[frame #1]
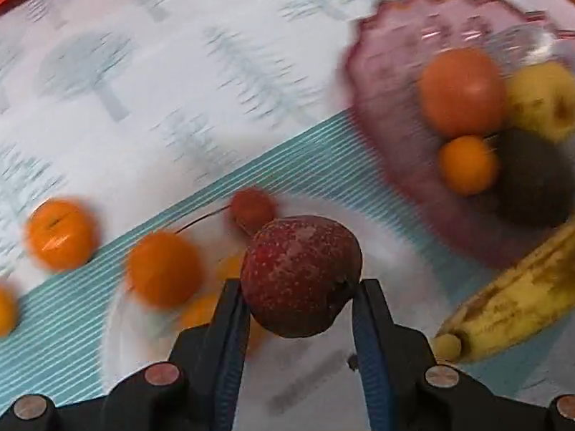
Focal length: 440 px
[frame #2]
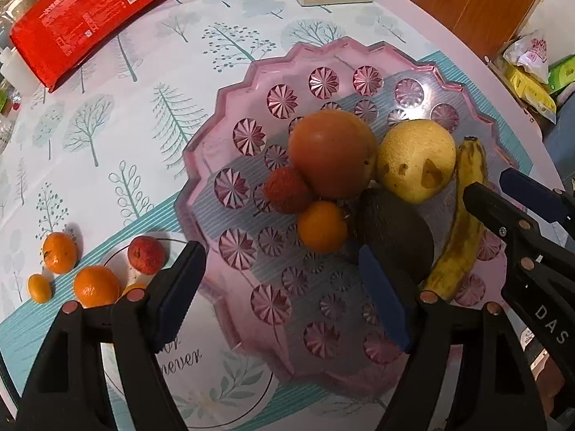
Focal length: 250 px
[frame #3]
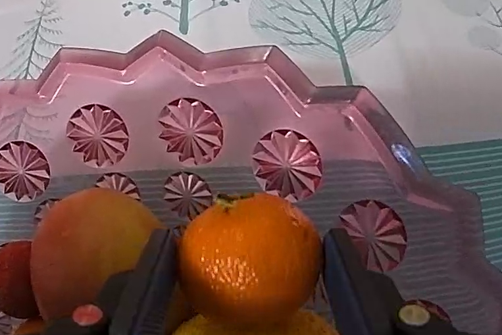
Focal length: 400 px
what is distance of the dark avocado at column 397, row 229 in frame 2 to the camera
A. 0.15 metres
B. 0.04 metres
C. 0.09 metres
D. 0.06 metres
A
